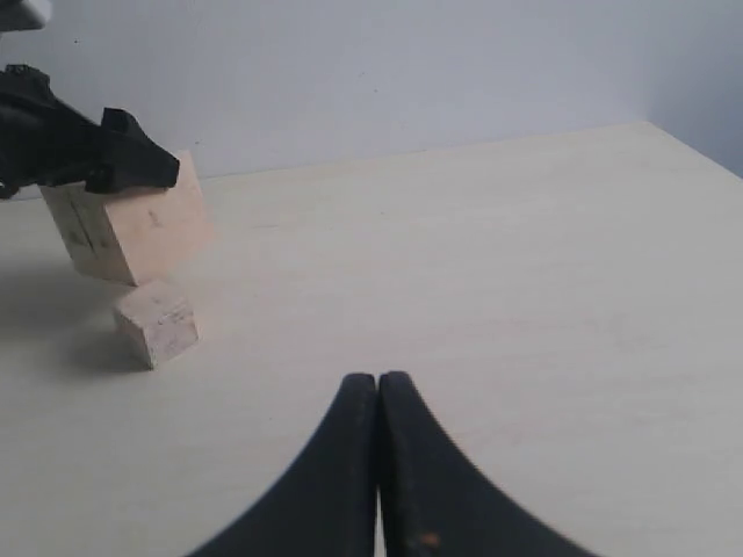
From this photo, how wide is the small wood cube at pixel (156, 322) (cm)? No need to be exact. 5 cm.
